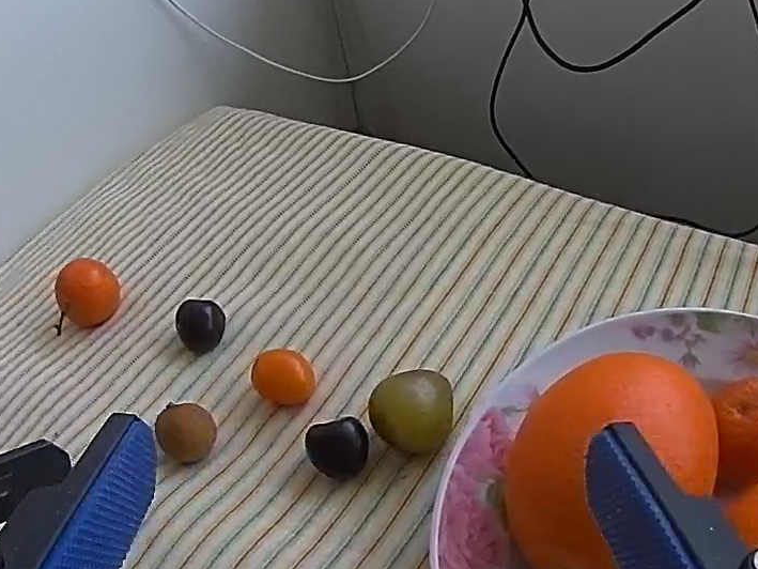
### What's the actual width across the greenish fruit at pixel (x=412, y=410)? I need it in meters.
It's about 0.03 meters across.

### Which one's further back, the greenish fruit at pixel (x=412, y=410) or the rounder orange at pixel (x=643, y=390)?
The more distant is the greenish fruit.

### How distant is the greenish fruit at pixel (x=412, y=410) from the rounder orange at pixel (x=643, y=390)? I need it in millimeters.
My estimate is 90 millimeters.

